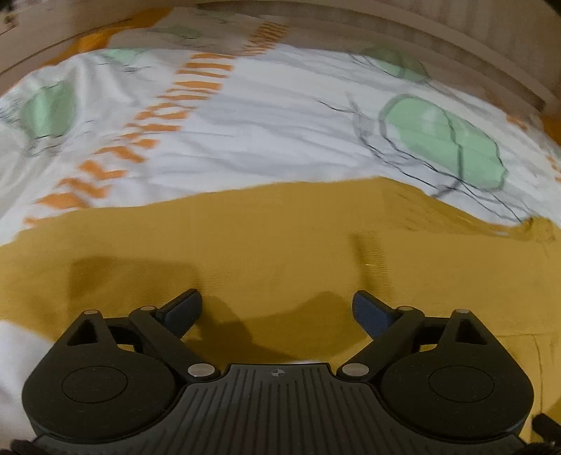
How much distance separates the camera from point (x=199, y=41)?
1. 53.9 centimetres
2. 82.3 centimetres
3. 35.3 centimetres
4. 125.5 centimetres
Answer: 1.
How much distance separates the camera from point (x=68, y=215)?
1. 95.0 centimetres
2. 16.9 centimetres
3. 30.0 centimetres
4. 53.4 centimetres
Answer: 2.
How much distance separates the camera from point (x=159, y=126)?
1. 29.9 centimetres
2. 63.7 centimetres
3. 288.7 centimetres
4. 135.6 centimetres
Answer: 1.
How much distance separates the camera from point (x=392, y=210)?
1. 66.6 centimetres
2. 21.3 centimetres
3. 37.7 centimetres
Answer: 2.
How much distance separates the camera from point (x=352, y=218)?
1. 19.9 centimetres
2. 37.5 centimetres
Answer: 1.
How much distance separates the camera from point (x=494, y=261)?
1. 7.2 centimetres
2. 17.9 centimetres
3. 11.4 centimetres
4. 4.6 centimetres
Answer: 2.
